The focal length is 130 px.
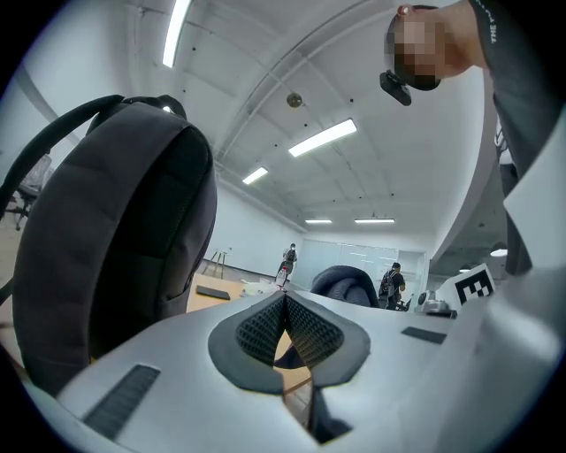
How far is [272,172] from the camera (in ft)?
14.313

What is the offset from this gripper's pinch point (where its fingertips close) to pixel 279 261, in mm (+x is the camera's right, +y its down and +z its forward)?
(-242, 1559, 5930)

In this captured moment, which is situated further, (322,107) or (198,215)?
(322,107)

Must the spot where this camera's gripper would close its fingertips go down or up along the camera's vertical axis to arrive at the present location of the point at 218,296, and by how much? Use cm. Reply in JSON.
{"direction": "down", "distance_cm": 28.2}

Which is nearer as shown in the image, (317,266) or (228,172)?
(228,172)

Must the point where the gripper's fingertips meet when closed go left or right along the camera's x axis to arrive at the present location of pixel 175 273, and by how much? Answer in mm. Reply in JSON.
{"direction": "left", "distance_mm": 145}

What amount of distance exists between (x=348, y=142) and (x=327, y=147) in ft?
1.602

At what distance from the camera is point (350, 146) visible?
8.539ft

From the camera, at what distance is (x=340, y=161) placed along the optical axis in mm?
3132

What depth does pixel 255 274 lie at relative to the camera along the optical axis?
5220 mm

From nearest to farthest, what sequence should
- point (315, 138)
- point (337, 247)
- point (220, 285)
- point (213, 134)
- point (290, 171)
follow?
point (220, 285) < point (315, 138) < point (213, 134) < point (290, 171) < point (337, 247)

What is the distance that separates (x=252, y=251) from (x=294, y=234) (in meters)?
2.365

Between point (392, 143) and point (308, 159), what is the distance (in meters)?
2.093

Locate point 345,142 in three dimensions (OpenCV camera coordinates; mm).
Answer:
(1358, -1879, 2536)

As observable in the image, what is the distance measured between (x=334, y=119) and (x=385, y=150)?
1354 mm

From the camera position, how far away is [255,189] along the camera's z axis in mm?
5000

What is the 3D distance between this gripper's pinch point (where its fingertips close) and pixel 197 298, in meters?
0.572

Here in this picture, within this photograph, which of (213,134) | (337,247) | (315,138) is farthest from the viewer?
(337,247)

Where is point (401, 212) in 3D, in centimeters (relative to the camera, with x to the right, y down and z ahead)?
(431.6, -50.2, 396.9)

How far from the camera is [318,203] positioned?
5558 mm

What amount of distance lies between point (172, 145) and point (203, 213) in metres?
0.087

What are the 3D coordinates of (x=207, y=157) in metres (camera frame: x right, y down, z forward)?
(-0.086, -0.078, 0.129)

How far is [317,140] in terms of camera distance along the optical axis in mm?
1829

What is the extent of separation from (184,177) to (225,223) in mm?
4796

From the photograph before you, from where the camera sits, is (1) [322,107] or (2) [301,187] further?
(2) [301,187]

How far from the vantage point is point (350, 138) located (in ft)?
7.893

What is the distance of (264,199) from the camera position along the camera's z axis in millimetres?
5303
